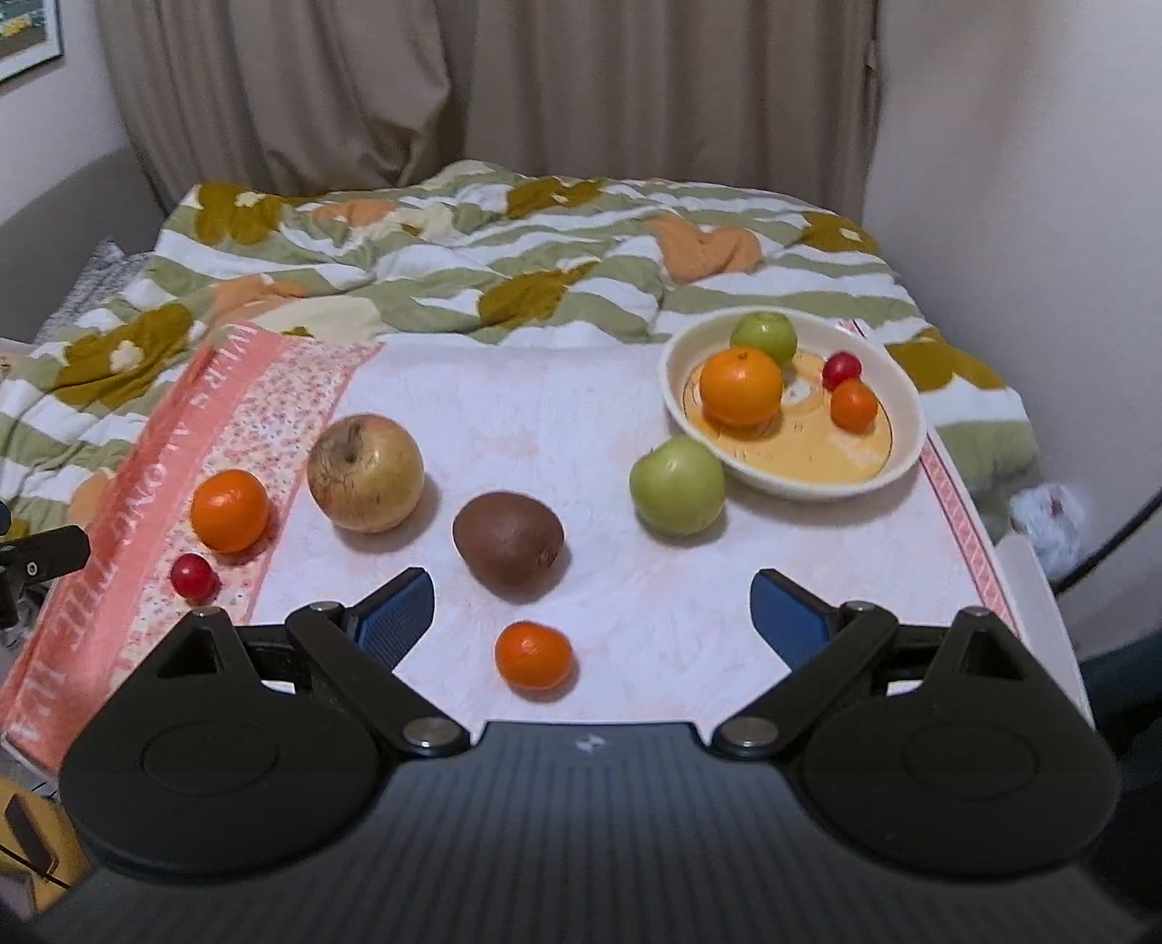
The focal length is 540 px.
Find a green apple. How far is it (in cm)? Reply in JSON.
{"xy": [680, 480], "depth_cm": 29.3}
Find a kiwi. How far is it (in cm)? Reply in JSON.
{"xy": [510, 539], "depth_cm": 27.6}
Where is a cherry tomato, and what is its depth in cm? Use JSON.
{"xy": [191, 575], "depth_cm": 26.9}
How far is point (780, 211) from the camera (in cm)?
110.1
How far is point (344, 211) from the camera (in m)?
1.014
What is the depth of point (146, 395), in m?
0.721
